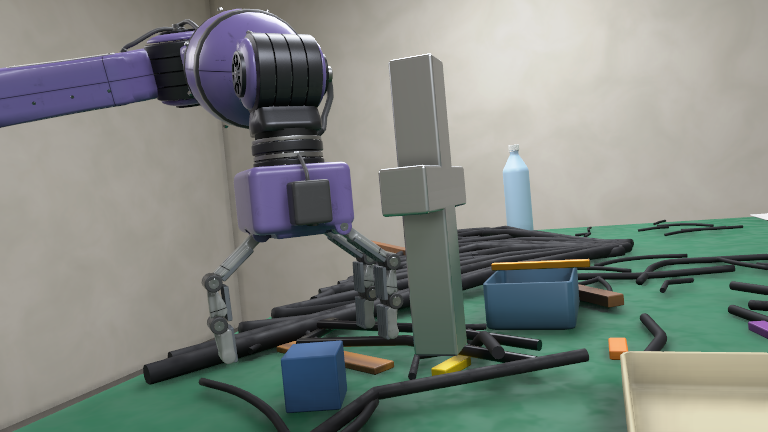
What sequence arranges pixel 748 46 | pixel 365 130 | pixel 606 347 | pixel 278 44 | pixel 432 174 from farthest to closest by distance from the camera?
pixel 365 130, pixel 748 46, pixel 606 347, pixel 278 44, pixel 432 174

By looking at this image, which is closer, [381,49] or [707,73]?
[707,73]

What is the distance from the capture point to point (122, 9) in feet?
11.761

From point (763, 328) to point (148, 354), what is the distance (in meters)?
3.580

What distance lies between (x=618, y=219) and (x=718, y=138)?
703 mm

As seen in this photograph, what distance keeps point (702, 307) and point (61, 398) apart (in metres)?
3.167

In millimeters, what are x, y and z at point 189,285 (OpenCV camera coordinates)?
(-1333, 476, 3980)

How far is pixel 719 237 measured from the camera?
4.683ft

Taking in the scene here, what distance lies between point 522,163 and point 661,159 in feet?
6.414

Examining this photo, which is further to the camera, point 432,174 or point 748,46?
point 748,46

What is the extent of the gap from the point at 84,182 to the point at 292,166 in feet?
10.403

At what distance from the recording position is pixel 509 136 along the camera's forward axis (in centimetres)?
371.2

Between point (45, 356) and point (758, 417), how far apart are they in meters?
3.249

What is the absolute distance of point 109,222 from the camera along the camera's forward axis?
337.3 centimetres

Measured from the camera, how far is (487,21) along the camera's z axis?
370.8 cm

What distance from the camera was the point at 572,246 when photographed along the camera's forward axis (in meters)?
1.298

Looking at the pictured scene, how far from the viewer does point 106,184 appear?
132.75 inches

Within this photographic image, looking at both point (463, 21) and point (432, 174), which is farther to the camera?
point (463, 21)

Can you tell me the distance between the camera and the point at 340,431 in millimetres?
428

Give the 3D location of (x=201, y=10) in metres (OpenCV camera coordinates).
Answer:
(-1.357, -1.528, 4.319)

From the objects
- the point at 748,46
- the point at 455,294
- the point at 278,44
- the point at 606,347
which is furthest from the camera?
the point at 748,46

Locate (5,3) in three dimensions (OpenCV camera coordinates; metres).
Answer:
(-1.867, -1.048, 2.865)

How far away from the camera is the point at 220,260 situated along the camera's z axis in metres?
4.319
